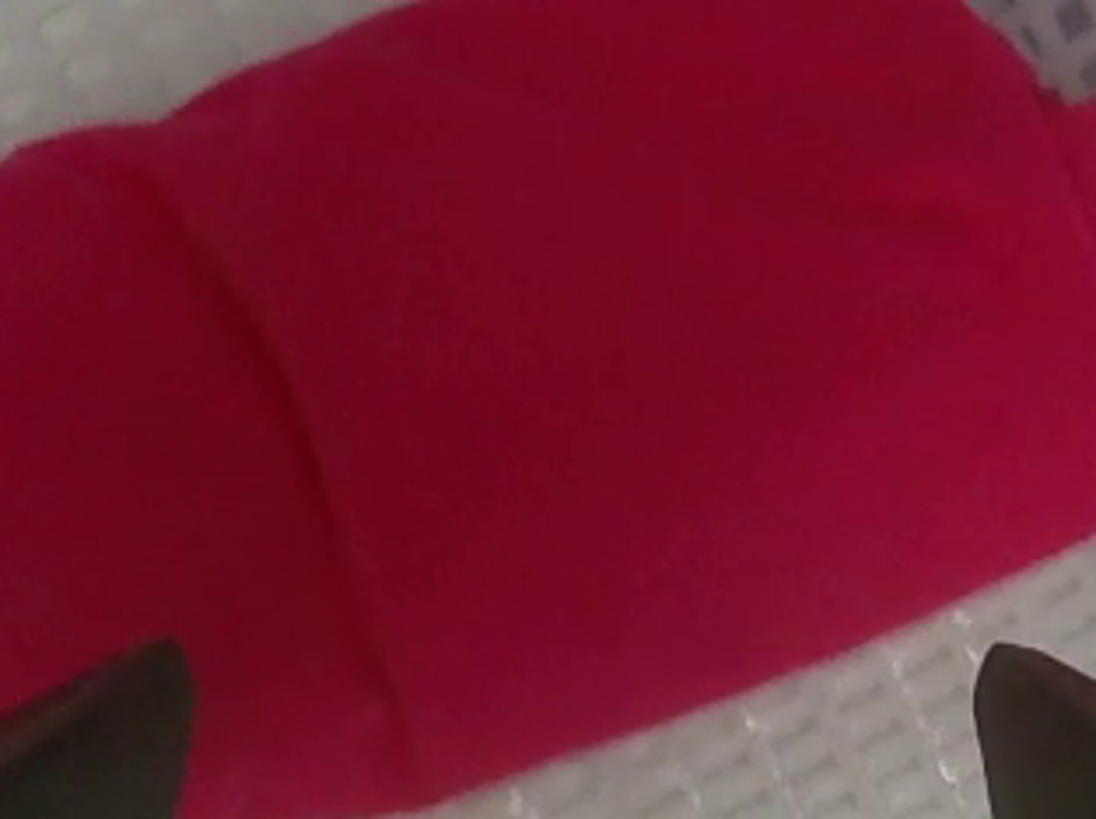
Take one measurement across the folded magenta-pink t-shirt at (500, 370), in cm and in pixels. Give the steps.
Actual span ≈ 12.7 cm
Edges: (379, 16), (623, 731)
Apparent span = √((623 - 379)² + (731 - 16)²) = 755 px
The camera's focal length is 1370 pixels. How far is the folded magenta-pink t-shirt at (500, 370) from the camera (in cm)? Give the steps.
Depth = focal length · actual span / apparent span = 1370 · 12.7 / 755 = 23.0 cm
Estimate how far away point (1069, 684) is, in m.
0.129
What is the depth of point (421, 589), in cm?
21.6
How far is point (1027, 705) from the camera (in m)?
0.135
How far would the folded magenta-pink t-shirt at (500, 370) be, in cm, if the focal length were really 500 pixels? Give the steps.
Depth = focal length · actual span / apparent span = 500 · 12.7 / 755 = 8.4 cm
